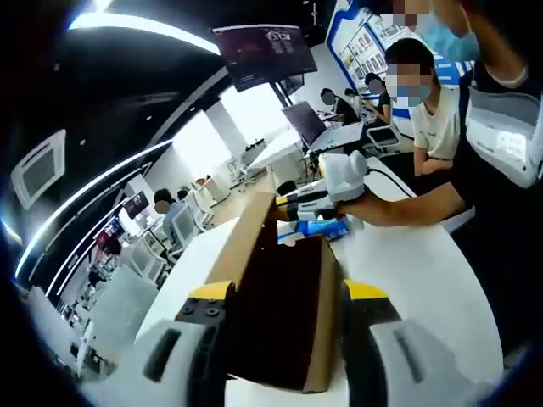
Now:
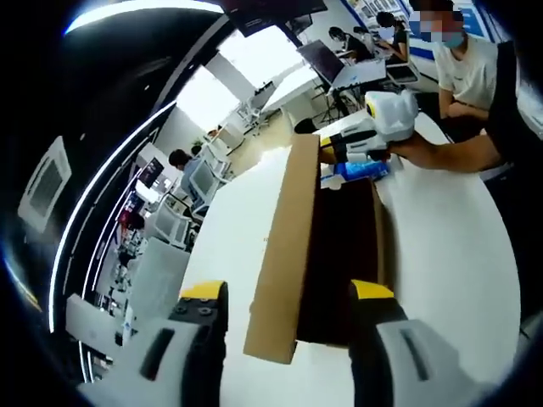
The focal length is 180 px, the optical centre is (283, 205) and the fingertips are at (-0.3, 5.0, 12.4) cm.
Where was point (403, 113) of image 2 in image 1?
[349, 173]
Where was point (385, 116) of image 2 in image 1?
[332, 177]
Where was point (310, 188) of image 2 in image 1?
[251, 241]
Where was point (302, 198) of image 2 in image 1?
[241, 250]
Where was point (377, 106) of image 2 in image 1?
[325, 167]
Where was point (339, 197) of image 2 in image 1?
[292, 253]
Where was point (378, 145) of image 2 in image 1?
[326, 205]
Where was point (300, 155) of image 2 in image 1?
[252, 211]
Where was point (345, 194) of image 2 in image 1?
[298, 250]
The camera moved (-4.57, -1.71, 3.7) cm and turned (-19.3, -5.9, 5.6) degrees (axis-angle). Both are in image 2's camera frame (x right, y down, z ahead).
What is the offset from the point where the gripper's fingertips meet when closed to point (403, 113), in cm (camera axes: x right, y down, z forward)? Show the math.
Same point in image 1: (349, 173)
Lens distortion: too large to triangulate
Depth by eye ≈ 17.9 cm
Right of the camera ≈ 16.2 cm
Down from the camera ≈ -12.5 cm
From the fingertips = (right, down, depth) − fingertips = (16.2, -12.5, 17.9) − (-0.3, 5.0, 12.4) = (16.5, -17.5, 5.5) cm
Between the fingers? no
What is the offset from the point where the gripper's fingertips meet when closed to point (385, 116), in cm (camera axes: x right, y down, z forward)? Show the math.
Same point in image 1: (332, 177)
Lens distortion: too large to triangulate
Depth by eye ≈ 19.5 cm
Right of the camera ≈ 13.9 cm
Down from the camera ≈ -12.1 cm
From the fingertips = (right, down, depth) − fingertips = (13.9, -12.1, 19.5) − (-0.3, 5.0, 12.4) = (14.2, -17.1, 7.1) cm
Between the fingers? no
